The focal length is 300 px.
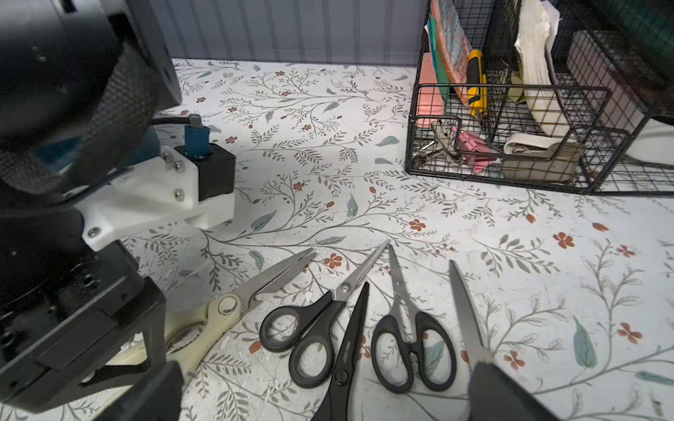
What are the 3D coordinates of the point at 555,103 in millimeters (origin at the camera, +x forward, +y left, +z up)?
(313, -221, 101)

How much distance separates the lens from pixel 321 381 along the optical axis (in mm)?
222

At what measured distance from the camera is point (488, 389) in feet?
0.30

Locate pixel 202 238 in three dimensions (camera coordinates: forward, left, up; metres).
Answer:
(0.317, 0.142, -0.027)

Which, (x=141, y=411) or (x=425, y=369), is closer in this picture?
(x=141, y=411)

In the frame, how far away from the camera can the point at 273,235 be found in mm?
314

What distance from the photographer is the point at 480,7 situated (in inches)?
18.71

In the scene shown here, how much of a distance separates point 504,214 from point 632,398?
155mm

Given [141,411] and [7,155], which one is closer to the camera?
[141,411]

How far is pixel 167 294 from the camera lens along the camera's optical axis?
27.7cm

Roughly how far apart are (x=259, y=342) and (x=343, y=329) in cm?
6.8

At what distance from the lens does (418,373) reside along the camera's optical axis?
0.22 meters

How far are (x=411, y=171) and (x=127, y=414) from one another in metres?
0.33

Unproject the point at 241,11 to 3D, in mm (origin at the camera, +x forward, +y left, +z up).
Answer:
(574, 184, 355)

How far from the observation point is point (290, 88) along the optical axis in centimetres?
51.9

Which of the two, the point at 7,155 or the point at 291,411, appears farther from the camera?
the point at 291,411

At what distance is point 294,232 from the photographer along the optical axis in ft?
1.04

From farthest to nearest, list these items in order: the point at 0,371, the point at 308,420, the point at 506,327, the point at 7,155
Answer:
the point at 506,327 > the point at 308,420 > the point at 0,371 > the point at 7,155

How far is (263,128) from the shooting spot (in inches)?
17.50

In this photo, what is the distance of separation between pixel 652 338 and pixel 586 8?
1.353 feet

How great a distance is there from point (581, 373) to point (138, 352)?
0.967 feet

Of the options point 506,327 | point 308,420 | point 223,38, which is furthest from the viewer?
point 223,38

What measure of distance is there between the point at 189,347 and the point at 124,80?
0.21m
